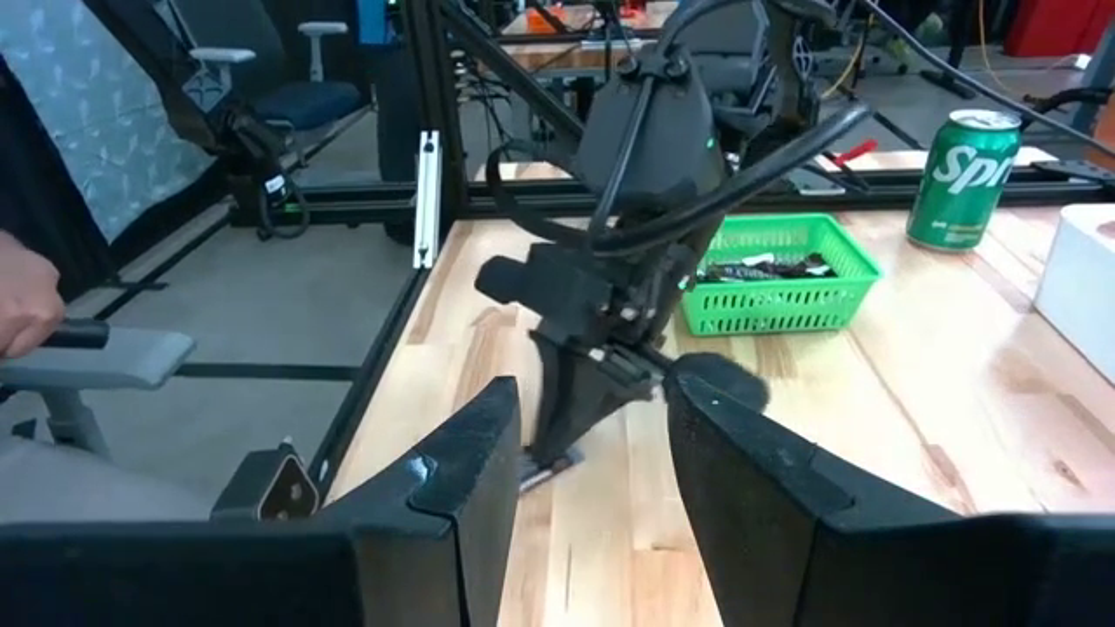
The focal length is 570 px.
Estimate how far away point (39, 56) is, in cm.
188.7
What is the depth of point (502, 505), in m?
0.081
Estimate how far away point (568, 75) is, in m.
1.535
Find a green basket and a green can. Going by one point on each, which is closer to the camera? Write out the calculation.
Green basket: at (776, 305), depth ≈ 43.5 cm
Green can: at (978, 141), depth ≈ 48.5 cm
Depths: 43.5 < 48.5
Closer to the camera: green basket
